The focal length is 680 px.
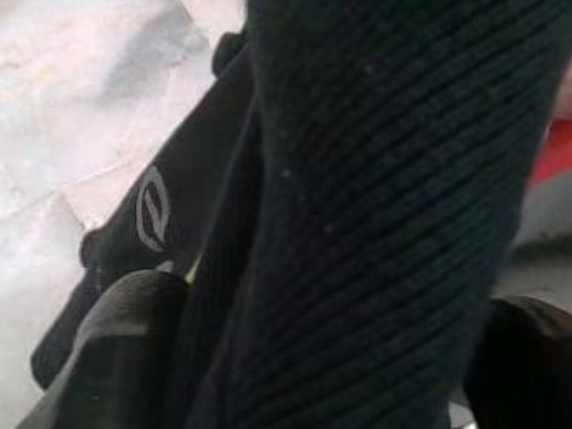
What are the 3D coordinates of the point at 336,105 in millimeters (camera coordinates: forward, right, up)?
(59, 4, 9)

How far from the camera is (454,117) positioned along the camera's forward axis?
0.057 meters

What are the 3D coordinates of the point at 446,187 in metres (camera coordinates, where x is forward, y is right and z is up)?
(0.057, 0.013, 0.002)

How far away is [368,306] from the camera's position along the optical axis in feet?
0.187

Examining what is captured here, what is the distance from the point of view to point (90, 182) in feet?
2.677

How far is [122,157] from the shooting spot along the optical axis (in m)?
0.838

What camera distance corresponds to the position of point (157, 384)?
65mm

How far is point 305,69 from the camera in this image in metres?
0.061

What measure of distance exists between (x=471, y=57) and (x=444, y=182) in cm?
1.1

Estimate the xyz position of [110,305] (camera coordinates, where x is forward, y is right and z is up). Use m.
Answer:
(0.078, -0.021, -0.011)

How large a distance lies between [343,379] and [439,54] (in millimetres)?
28

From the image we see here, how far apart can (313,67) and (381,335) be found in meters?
0.024

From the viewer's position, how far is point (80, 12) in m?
0.905

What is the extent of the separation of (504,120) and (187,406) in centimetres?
3.8

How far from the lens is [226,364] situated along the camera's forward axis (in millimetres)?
62

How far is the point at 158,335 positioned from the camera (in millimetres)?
72
